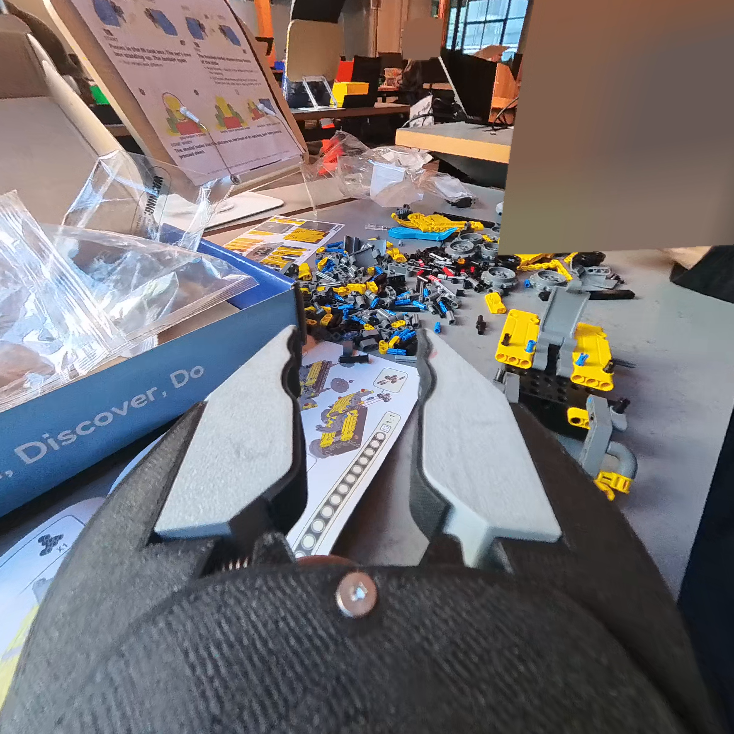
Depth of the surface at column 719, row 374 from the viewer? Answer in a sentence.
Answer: The photo places the surface at column 719, row 374 at a depth of 27.8 cm.
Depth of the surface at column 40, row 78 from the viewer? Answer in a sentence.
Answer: The photo places the surface at column 40, row 78 at a depth of 36.6 cm.
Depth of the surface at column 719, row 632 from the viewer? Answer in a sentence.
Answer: The photo places the surface at column 719, row 632 at a depth of 21.5 cm.
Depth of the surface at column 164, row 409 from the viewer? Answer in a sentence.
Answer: The photo places the surface at column 164, row 409 at a depth of 20.5 cm.
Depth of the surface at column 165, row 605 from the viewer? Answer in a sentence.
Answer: The photo places the surface at column 165, row 605 at a depth of 4.9 cm.
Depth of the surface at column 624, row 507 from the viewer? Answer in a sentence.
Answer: The photo places the surface at column 624, row 507 at a depth of 19.0 cm.
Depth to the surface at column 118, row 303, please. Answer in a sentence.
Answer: The camera depth at the surface at column 118, row 303 is 19.0 cm.
